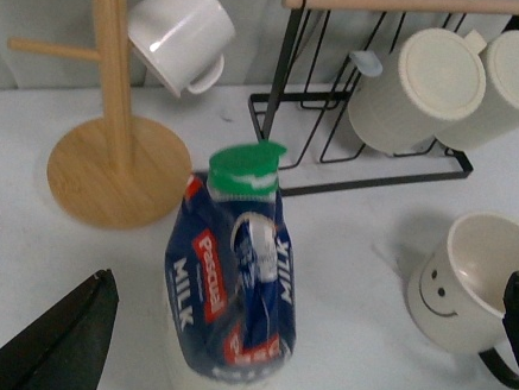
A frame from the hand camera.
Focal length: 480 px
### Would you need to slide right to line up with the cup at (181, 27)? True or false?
False.

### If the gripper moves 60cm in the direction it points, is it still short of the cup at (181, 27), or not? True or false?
False.

